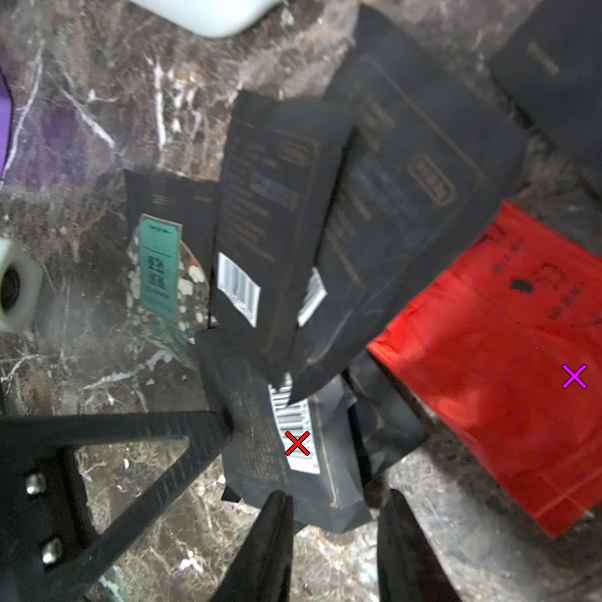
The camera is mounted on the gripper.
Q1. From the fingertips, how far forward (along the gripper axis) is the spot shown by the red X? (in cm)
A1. 2.8

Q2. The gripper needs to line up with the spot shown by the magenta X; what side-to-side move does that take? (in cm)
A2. 5.3 right

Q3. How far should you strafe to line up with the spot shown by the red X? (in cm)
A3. 1.3 left

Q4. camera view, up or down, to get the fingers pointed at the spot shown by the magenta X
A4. up

